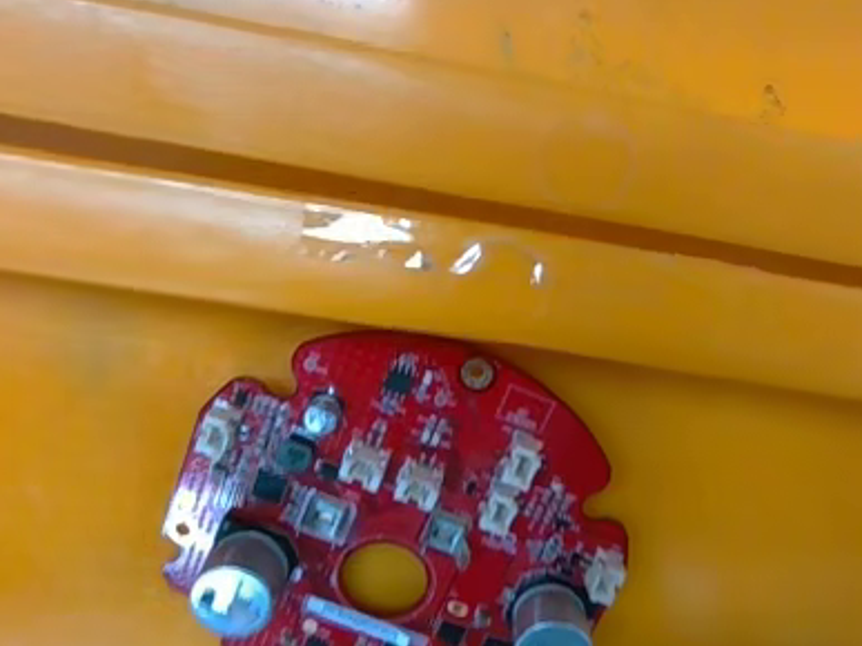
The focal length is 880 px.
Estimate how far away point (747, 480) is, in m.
0.192
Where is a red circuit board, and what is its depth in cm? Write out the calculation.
Location: (451, 424)
Edge pixels: (187, 456), (585, 589)
Size in the image = √((585 − 187)² + (589 − 456)²) = 420 px
Real size ≈ 8.6 cm
Distance = focal length × real size ÷ size in the image = 880 × 8.6 ÷ 420 = 18.0 cm
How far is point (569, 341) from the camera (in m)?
0.132
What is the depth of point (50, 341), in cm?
17.0
